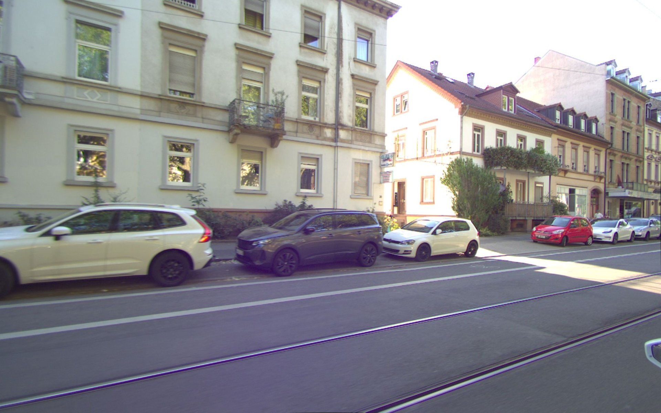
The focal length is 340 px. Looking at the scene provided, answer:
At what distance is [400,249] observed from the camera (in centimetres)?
1162

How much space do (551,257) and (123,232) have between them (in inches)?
501

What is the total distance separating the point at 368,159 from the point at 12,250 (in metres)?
14.9

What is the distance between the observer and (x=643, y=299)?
5.95 m

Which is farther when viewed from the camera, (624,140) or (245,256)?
(624,140)

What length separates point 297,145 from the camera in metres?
16.2

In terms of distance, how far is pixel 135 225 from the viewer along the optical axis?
325 inches

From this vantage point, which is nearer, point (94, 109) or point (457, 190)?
point (94, 109)

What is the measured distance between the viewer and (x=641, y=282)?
7337 millimetres

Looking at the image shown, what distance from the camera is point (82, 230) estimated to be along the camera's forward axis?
6.59 m

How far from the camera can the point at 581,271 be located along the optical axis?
8.45 m

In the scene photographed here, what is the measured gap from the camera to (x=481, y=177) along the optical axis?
20.6 m

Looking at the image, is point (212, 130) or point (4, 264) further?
point (212, 130)

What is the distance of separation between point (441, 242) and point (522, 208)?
15147 mm

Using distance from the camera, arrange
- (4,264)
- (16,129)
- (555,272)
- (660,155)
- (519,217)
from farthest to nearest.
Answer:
(660,155)
(519,217)
(16,129)
(555,272)
(4,264)

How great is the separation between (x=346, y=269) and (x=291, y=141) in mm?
8567

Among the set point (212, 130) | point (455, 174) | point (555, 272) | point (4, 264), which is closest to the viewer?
point (4, 264)

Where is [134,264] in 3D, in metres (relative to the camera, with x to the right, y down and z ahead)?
(-4.02, 1.08, 6.86)

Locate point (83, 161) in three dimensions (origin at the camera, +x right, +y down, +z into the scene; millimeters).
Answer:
(-12011, -2182, 16333)

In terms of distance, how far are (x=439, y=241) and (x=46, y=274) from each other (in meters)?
10.9

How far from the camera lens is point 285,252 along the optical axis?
8.71 m

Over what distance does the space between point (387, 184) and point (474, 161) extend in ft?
23.6

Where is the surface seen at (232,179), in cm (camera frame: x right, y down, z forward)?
(-433, -123, 1460)
